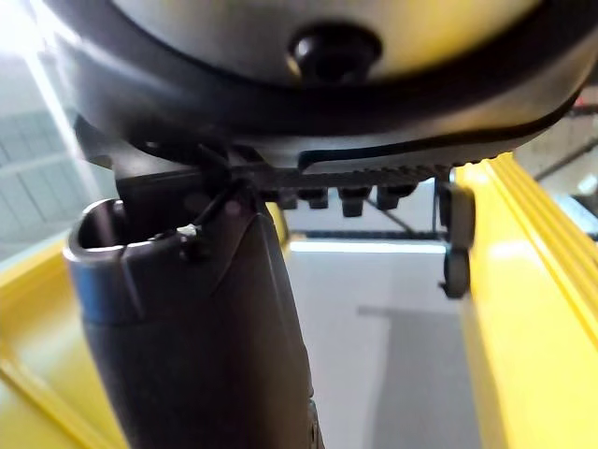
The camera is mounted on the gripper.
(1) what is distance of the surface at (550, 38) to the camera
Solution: 0.045 m
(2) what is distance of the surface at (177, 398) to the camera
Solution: 0.061 m
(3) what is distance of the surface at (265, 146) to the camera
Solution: 0.057 m
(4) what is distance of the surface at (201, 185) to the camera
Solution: 0.066 m
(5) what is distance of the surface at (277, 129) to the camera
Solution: 0.053 m
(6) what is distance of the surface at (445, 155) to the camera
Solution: 0.064 m
